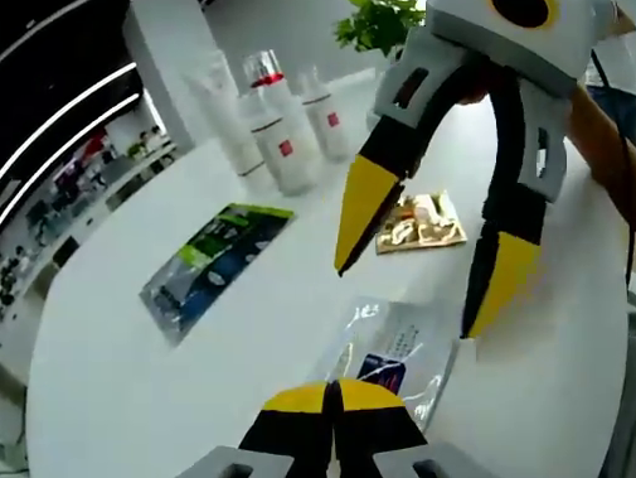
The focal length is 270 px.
Comparing the red-capped bottle at <277, 124> and the white bottle at <321, 111>, the smaller distance from the camera belongs to the red-capped bottle.
For the gold sachet at <420, 221> versus the spot at <545, 318>, the deeper object is the gold sachet at <420, 221>.
Of the two, the round white table at <164, 420> and the white tube at <227, 117>, the one nearest the camera is the round white table.
The depth of the spot at <261, 72> exceeds that of the spot at <212, 299> by 9.4 cm.
The depth of the spot at <388, 40> is 68.9 cm.
Measured point to point, the gold sachet at <420, 221> and the spot at <261, 72> are 27.3 cm apart.
